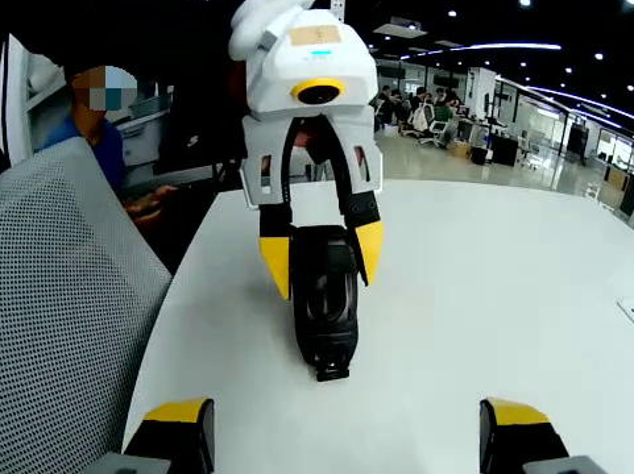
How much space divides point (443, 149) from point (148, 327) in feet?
15.456

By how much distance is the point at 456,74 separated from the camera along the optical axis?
14.329ft

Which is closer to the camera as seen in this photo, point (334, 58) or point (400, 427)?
point (334, 58)

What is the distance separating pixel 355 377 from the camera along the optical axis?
0.601 feet

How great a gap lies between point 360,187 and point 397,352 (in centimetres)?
13.0

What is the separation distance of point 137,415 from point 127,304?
0.393 feet

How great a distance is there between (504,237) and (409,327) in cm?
26.4

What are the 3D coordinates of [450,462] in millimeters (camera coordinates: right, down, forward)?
(81, 138, 116)

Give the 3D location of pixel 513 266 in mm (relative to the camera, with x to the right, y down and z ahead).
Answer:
(253, 31, 296)

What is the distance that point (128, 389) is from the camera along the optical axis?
184 millimetres

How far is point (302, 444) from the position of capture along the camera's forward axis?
0.139 metres

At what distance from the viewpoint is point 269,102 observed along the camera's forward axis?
0.139 meters

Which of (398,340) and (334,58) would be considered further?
(398,340)

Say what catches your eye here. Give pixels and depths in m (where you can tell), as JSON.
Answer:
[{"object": "tape measure", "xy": [324, 294], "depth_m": 0.179}, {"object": "grey mesh chair", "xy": [25, 304]}]

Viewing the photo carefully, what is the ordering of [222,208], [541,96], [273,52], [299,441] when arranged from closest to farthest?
[273,52], [299,441], [222,208], [541,96]

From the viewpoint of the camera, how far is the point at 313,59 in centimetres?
11.7

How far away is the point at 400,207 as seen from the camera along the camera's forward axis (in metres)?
0.448

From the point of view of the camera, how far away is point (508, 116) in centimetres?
410.0
